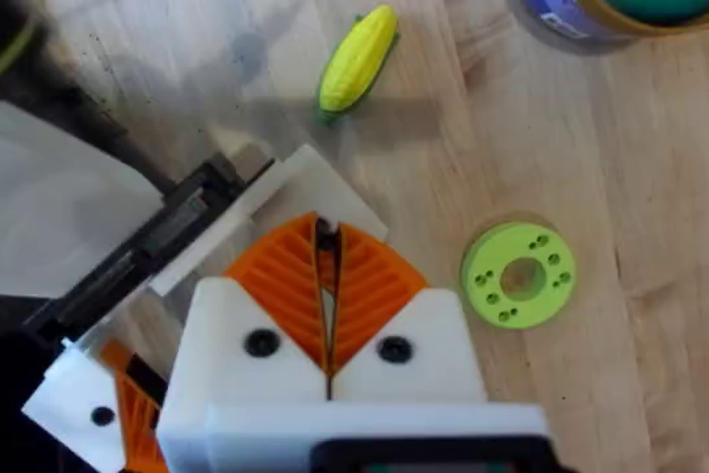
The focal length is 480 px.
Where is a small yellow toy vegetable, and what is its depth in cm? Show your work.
Pixel: (359, 59)
Endpoints: (333, 51), (377, 77)
Span in the image = √((377 − 333)² + (77 − 51)²) = 51 px
Physical span ≈ 3.6 cm
Depth = focal length × physical span ÷ span in the image = 480 × 3.6 ÷ 51 = 33.9 cm
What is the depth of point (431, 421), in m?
0.105
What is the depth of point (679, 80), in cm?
38.2
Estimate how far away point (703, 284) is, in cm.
42.0
